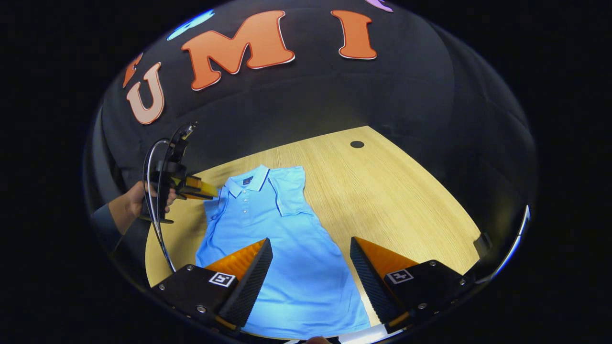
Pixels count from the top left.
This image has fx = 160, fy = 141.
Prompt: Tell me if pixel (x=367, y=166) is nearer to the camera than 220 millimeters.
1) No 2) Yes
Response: 1

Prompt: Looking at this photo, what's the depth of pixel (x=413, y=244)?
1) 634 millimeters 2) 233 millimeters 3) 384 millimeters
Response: 2

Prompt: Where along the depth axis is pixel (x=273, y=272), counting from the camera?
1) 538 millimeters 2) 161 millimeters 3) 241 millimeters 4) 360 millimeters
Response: 3

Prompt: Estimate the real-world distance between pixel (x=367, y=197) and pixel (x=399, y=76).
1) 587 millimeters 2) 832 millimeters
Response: 1

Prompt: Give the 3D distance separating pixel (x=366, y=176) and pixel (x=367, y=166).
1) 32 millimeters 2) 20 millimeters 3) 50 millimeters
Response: 3

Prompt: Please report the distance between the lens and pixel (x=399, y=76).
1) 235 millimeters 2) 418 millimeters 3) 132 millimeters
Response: 2

